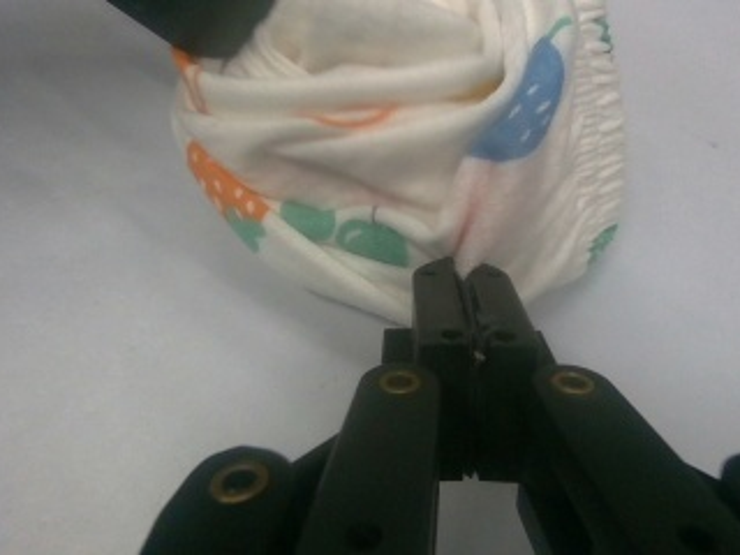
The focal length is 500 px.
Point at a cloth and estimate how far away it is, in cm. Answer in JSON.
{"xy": [401, 135], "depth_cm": 7.9}
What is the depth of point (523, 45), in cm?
8.0
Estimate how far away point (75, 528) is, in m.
0.10
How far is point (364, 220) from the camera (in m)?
0.09
